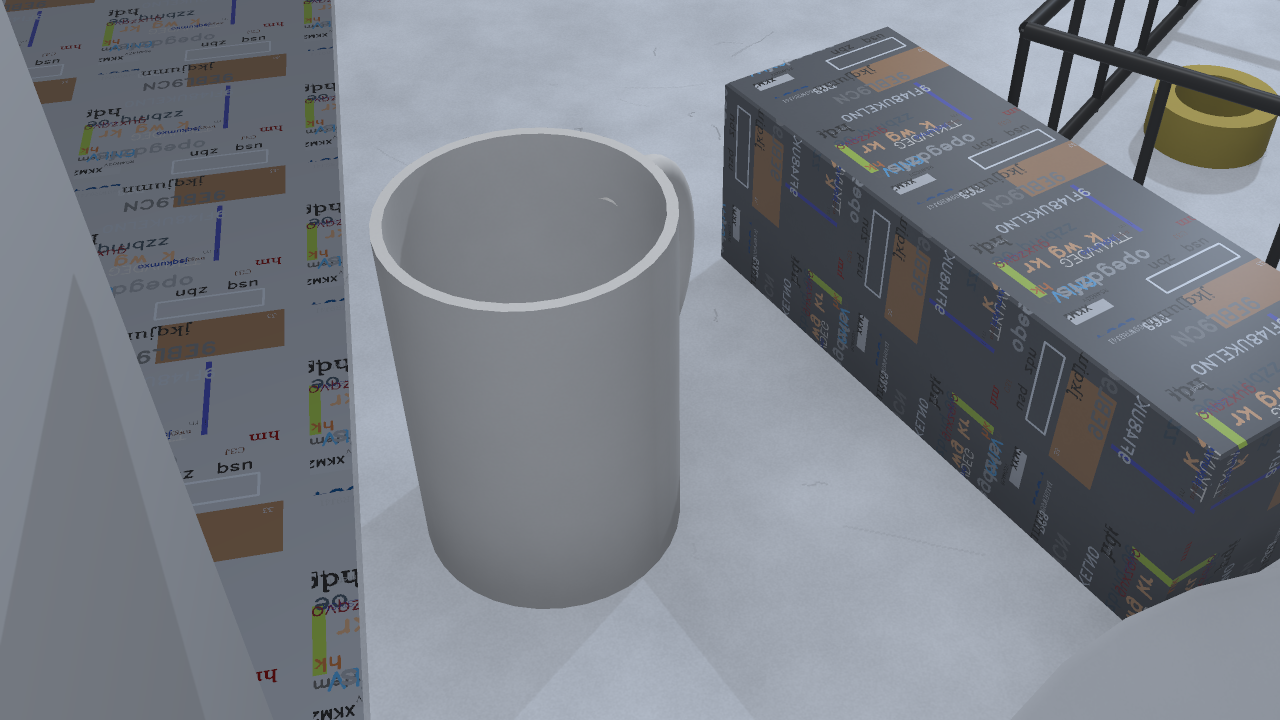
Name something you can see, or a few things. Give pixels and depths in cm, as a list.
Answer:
- box (1018, 311): 35.3 cm

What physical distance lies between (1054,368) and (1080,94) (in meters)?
0.259

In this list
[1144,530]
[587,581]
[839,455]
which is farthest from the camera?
[839,455]

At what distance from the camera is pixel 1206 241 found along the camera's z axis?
37.0cm

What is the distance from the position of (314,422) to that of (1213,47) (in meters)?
1.113

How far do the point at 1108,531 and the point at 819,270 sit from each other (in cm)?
12.7

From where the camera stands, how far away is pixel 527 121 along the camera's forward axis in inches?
22.09

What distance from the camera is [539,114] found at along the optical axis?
1.853 feet

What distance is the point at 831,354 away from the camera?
0.446m

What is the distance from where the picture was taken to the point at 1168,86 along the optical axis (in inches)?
16.74

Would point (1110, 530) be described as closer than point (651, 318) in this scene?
No

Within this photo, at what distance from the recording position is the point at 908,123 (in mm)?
418

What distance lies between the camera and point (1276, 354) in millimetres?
336

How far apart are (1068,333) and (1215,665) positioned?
9.1 cm

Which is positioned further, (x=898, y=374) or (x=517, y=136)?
(x=898, y=374)

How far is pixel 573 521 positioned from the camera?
34.9 cm

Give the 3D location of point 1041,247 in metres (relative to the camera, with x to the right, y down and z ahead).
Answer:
(0.112, -0.031, 0.370)

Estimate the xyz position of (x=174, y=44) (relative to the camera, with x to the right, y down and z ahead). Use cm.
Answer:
(-75.2, -51.0, 213.9)
